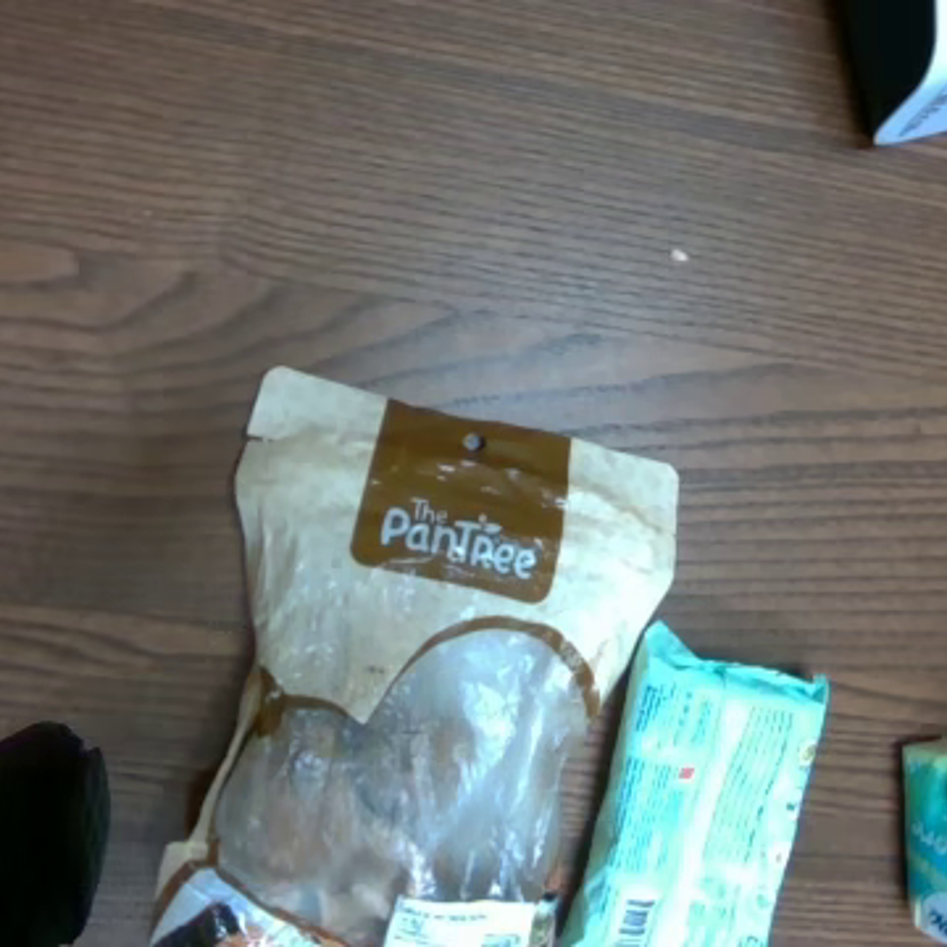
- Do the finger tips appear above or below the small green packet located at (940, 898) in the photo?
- Above
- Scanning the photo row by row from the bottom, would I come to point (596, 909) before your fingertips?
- Yes
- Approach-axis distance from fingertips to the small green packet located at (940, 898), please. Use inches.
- 5.9 in
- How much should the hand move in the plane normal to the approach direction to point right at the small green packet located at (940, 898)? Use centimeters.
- Right 16.8 cm / down 21.7 cm
